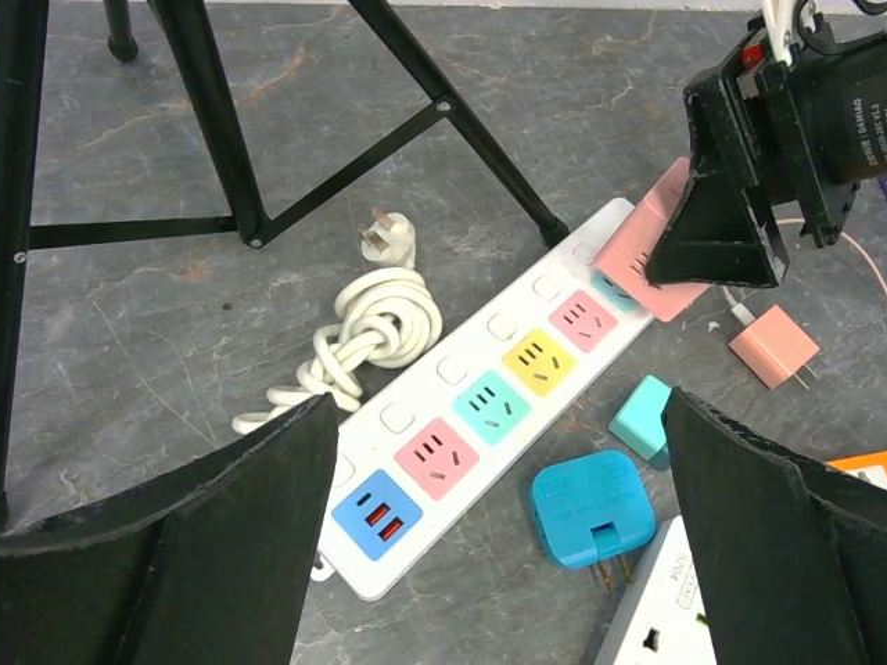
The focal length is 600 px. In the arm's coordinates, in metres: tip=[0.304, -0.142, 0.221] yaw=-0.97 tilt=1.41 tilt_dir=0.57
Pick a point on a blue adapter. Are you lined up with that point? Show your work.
Blue adapter: at (589, 499)
Spot straight below the gripper: (447, 559)
Error right in the image ≈ 0.077 m
Error up in the image ≈ 0.031 m
Image right, in the arm's axes = (cos(yaw), sin(yaw)) = (cos(-0.97), sin(-0.97)) = (0.565, -0.825)
Image up, in the arm's axes = (-sin(yaw), cos(yaw)) = (0.825, 0.565)
Move = error right · image right + error up · image up = 0.077 · (0.565, -0.825) + 0.031 · (0.825, 0.565) = (0.069, -0.046) m
New position = tip + move = (0.304, -0.142) + (0.069, -0.046) = (0.373, -0.188) m
Length of the move = √(0.069² + (-0.046)²) = 0.083 m
Lined up (within 0.02 m)? 0.083 ≥ 0.02, so no
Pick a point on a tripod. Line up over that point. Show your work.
Tripod: at (10, 236)
Spot straight below the gripper: (447, 559)
Error right in the image ≈ -0.175 m
Error up in the image ≈ 0.084 m
Image right, in the arm's axes = (cos(yaw), sin(yaw)) = (cos(-0.97), sin(-0.97)) = (0.565, -0.825)
Image up, in the arm's axes = (-sin(yaw), cos(yaw)) = (0.825, 0.565)
Move = error right · image right + error up · image up = -0.175 · (0.565, -0.825) + 0.084 · (0.825, 0.565) = (-0.030, 0.192) m
New position = tip + move = (0.304, -0.142) + (-0.030, 0.192) = (0.274, 0.050) m
Length of the move = √((-0.030)² + 0.192²) = 0.194 m
Lined up to begin with (within 0.02 m)? 0.194 ≥ 0.02, so no
